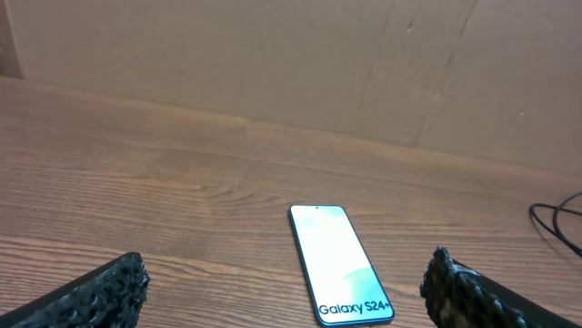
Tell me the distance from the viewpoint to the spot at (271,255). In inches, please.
Approximately 12.3 inches
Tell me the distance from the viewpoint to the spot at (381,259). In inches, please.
Approximately 13.2 inches
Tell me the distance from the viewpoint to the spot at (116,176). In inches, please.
Approximately 14.7 inches
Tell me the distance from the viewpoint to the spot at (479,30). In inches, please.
Approximately 20.8 inches
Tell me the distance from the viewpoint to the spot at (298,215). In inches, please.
Approximately 14.2 inches
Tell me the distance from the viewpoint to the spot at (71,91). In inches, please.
Approximately 21.9 inches
